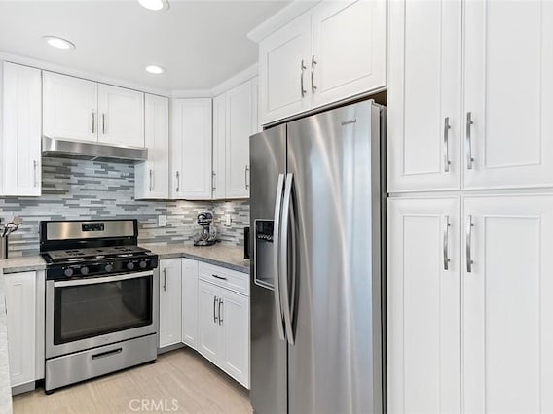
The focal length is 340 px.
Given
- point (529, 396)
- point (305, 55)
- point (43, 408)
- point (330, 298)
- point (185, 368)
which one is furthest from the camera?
point (185, 368)

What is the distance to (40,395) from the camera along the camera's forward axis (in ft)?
8.11

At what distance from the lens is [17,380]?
7.88 feet

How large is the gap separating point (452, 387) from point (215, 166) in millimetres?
2661

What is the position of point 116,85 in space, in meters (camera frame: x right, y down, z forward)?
(-1.42, -1.09, 3.10)

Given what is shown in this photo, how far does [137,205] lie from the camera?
3.54 meters

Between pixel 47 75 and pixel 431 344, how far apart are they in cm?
325

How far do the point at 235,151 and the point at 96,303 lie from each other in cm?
166

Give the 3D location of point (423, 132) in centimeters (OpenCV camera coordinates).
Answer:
(58, -29, 132)

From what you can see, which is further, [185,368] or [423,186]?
[185,368]

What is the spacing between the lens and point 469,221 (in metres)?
1.19

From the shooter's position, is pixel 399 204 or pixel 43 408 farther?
pixel 43 408

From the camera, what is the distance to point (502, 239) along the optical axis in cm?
112

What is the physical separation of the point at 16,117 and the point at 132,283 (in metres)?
1.54

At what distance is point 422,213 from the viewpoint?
52.4 inches

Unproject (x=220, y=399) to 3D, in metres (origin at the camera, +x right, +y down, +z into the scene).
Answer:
(-0.38, 1.33, 2.38)

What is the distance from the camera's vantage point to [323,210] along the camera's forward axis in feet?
5.17

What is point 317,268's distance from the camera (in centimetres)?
161

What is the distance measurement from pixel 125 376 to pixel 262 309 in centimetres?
152

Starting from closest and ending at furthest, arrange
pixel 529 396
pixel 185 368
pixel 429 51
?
pixel 529 396 → pixel 429 51 → pixel 185 368

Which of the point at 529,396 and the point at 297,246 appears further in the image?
the point at 297,246

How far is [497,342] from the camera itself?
1129 millimetres

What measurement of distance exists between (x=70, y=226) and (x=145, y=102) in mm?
1316
